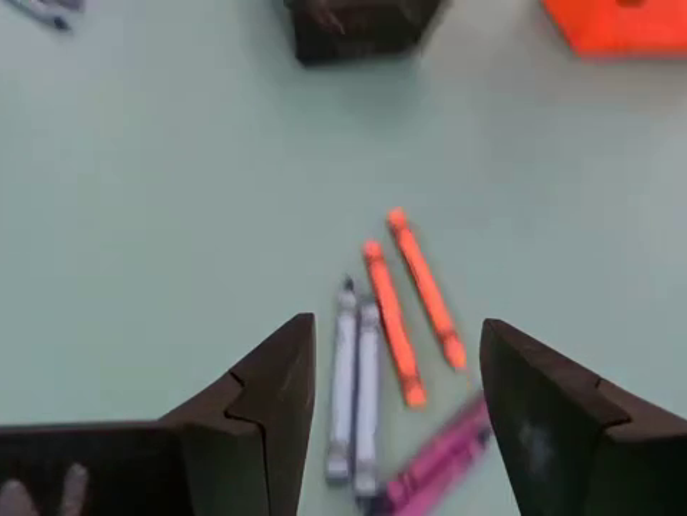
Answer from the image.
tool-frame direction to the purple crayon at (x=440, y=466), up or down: down
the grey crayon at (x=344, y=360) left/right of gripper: left
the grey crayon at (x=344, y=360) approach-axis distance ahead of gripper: 3 inches
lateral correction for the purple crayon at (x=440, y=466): right
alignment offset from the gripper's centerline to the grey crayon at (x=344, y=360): left: 1 inch, down: 2 inches
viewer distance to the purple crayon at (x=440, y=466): 7 inches
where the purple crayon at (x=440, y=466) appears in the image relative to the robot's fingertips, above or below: below
